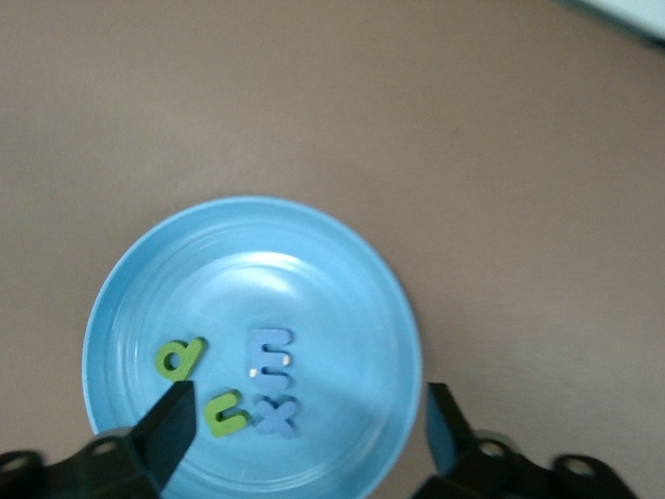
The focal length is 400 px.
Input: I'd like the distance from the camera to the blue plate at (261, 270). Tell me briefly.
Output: From the viewpoint of this photo, the blue plate at (261, 270) is 25.5 centimeters away.
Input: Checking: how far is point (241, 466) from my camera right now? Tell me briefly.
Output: In this image, the depth of point (241, 466) is roughly 24.9 centimeters.
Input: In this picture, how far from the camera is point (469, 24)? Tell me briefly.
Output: Seen from the camera, point (469, 24) lies at a depth of 26.5 centimeters.
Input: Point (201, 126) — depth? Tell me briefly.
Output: The distance from the camera to point (201, 126) is 26.8 centimeters.
